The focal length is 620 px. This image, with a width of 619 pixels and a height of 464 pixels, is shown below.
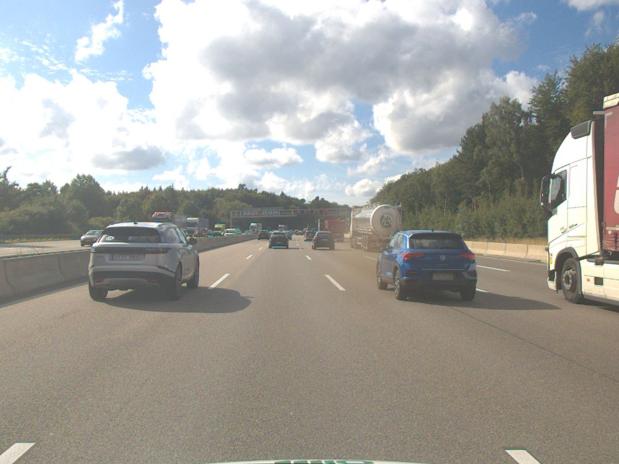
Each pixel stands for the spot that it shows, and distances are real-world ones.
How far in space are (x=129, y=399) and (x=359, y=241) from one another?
48.2 metres

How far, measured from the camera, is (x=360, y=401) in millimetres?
5575

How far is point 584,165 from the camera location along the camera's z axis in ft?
45.1

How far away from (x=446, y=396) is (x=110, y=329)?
5.68m

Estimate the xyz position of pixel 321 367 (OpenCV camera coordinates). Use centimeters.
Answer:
(14, 146, 712)

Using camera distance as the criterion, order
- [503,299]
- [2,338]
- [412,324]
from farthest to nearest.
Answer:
1. [503,299]
2. [412,324]
3. [2,338]

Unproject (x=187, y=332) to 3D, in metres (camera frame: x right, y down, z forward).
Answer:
(-1.83, 1.44, 9.32)

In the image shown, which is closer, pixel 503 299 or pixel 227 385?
pixel 227 385

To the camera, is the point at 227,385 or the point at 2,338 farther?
the point at 2,338

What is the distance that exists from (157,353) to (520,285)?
13.2 meters

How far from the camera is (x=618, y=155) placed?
12330mm

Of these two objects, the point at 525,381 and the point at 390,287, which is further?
the point at 390,287

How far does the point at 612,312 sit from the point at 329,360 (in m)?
7.49

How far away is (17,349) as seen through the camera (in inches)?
311

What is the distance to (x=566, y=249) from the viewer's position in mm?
14346

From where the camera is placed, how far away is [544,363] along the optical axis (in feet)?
24.2

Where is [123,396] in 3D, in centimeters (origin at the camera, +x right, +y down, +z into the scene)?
(-170, 143, 567)

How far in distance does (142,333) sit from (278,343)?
2189 mm

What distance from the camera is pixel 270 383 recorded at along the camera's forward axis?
6324 mm

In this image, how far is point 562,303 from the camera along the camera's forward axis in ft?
45.5

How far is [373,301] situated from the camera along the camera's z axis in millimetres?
13848

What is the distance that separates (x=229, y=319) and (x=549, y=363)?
540 centimetres

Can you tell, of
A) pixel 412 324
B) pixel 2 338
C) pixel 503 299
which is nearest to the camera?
pixel 2 338
